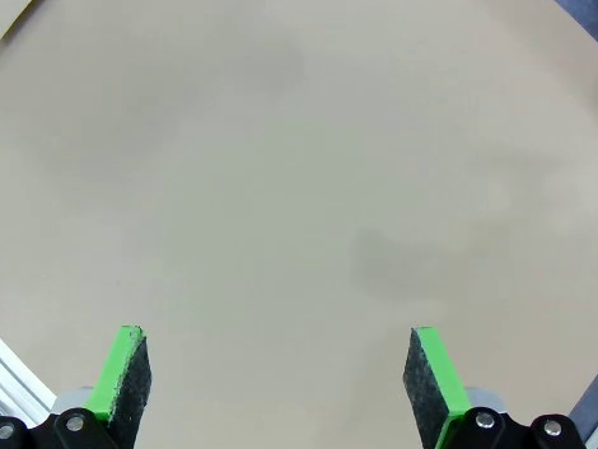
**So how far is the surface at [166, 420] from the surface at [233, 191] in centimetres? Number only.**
20.3

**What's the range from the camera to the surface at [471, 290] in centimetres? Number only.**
36.9

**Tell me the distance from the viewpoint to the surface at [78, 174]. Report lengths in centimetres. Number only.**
36.2

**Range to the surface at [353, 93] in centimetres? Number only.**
37.2

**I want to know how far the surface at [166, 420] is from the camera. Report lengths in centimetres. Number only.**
35.6

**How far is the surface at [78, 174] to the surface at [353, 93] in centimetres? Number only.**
24.3

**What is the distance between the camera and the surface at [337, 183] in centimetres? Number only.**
36.8

